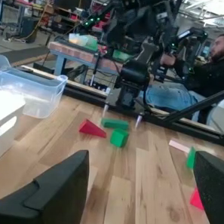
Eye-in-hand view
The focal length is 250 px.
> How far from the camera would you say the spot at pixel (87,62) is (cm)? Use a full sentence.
The spot at pixel (87,62) appears at a camera distance of 186.8cm.
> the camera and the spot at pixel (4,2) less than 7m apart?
Yes.
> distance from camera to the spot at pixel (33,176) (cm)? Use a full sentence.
The range from the camera to the spot at pixel (33,176) is 37.3cm.
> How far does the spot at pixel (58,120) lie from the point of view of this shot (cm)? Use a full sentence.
The estimated depth of the spot at pixel (58,120) from the camera is 58.3cm.
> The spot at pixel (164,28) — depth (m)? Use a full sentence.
Along the camera's viewing axis, the spot at pixel (164,28) is 0.565m out.
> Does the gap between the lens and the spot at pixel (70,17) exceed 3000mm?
Yes.
